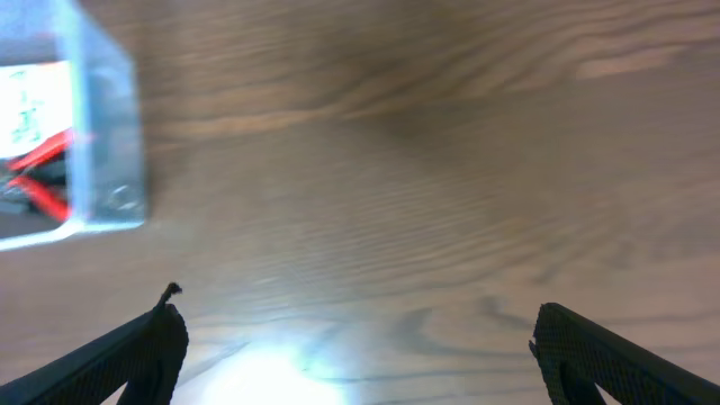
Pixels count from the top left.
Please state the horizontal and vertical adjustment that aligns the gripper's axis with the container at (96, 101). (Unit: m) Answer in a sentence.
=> It's 0.188 m to the left and 0.028 m up.
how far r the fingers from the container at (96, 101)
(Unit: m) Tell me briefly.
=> Roughly 0.270 m.
